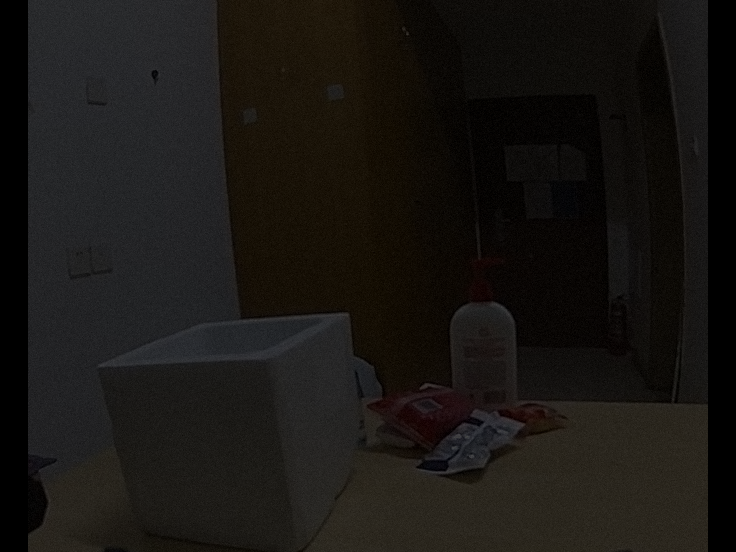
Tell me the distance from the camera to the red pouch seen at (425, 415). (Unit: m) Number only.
0.6
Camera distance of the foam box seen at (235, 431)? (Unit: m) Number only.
0.4
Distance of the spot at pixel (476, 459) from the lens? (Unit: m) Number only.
0.5
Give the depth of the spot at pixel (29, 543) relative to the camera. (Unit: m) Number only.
0.4
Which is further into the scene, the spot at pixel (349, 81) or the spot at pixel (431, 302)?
spot at pixel (431, 302)
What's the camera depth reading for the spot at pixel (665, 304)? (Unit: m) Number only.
2.8
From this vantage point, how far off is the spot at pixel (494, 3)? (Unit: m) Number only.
3.3
